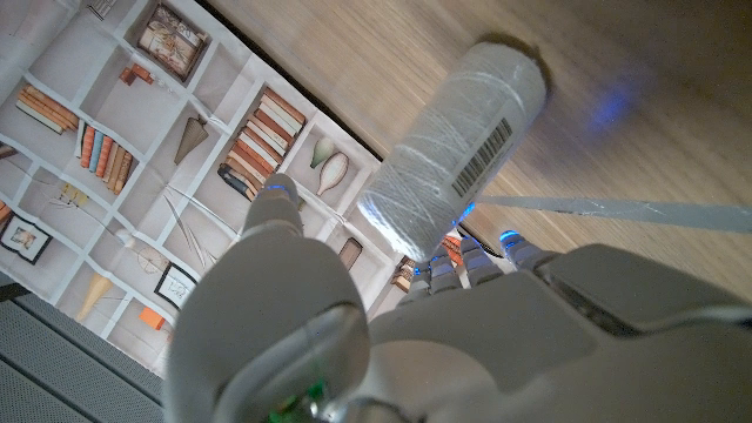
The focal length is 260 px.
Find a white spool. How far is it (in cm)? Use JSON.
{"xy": [452, 148], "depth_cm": 12.0}
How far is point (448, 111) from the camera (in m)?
0.123
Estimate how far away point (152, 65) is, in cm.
66.9
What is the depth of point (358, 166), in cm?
70.5
